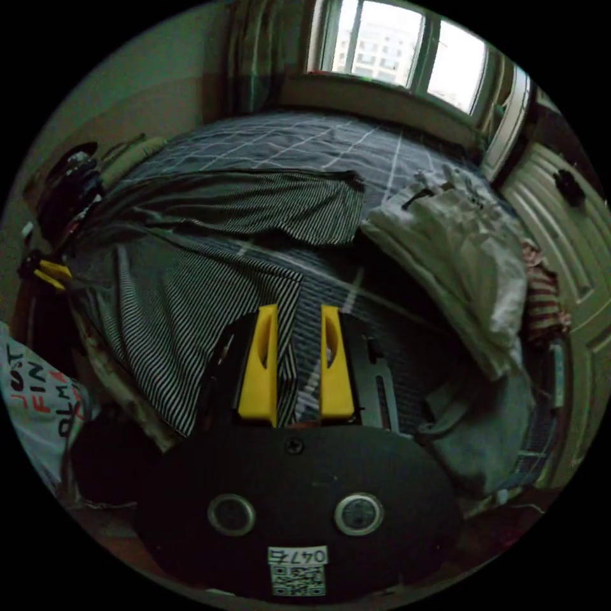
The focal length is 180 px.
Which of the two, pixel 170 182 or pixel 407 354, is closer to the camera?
pixel 407 354

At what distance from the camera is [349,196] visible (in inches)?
20.44

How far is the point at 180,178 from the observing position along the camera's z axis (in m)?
0.55

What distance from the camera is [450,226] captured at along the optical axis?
26.5 centimetres

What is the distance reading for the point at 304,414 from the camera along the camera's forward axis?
0.27 m

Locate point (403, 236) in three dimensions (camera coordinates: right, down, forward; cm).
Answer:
(20.5, -15.4, 32.1)

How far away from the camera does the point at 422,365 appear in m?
0.30

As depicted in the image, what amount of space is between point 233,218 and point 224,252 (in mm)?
140

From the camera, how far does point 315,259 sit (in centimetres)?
39.7

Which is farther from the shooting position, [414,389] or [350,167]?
[350,167]

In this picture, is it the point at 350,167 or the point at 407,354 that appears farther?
the point at 350,167

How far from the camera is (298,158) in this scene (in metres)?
0.64

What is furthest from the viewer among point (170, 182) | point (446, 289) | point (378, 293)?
point (170, 182)

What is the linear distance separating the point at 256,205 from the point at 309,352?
44.8 cm

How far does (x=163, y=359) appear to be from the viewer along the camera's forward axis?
0.28 metres

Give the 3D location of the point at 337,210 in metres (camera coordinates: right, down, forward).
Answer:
(0.097, -0.301, 0.484)

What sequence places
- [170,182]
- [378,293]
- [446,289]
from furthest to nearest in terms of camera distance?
[170,182]
[378,293]
[446,289]

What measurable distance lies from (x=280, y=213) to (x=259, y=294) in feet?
0.90

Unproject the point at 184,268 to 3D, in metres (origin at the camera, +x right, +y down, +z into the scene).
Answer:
(-0.286, -0.101, 0.362)

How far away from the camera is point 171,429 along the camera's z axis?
0.24 metres

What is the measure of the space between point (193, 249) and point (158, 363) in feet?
0.93

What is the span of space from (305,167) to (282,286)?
59.9 centimetres

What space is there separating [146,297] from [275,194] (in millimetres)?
485
